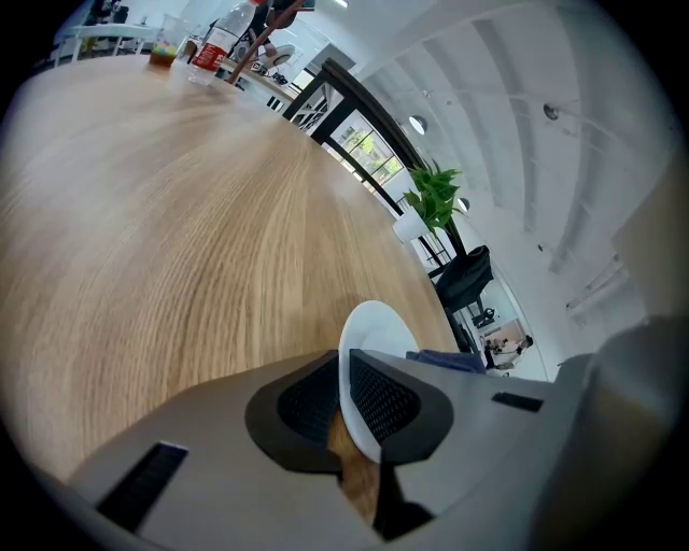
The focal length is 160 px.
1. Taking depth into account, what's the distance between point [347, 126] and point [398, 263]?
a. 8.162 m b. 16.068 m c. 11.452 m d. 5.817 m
d
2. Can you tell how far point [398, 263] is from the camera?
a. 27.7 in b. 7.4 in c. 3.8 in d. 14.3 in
d
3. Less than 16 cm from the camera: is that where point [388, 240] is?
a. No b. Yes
a
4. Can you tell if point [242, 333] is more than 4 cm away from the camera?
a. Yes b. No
a
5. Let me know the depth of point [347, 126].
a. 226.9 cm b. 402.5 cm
b
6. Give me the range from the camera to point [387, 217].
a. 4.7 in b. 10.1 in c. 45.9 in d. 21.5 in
d
